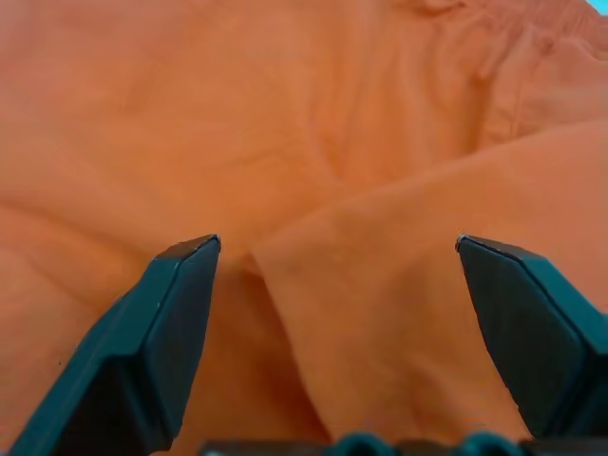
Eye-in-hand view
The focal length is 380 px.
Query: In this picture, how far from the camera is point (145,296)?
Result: 0.069 m
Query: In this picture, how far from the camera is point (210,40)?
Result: 0.160 m
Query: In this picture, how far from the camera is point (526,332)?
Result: 0.075 m
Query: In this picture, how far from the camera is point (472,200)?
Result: 0.120 m
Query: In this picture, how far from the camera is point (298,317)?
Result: 0.106 m
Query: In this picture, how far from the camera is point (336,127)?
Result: 0.150 m
